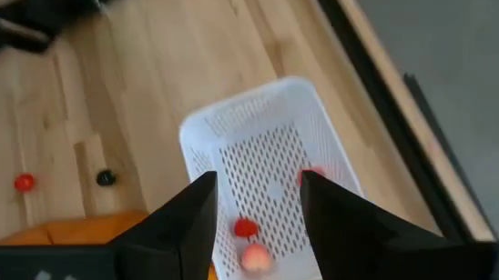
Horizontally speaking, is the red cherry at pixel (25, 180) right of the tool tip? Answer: no
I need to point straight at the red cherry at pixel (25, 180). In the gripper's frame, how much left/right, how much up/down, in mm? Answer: Move 304 millimetres to the left and 151 millimetres down.
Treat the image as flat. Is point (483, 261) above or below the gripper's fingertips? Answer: In the image, point (483, 261) is below the gripper's fingertips.
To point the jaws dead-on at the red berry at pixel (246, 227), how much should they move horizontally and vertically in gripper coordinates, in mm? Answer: The in-plane displacement from the gripper axis to the red berry at pixel (246, 227) amounts to 1 millimetre to the right and 170 millimetres down.
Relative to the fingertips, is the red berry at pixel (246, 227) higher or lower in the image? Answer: In the image, the red berry at pixel (246, 227) appears lower than the fingertips.
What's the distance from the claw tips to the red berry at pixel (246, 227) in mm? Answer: Around 254 millimetres, I'd say.
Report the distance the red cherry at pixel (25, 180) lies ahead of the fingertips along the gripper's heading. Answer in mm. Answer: Roughly 263 millimetres.
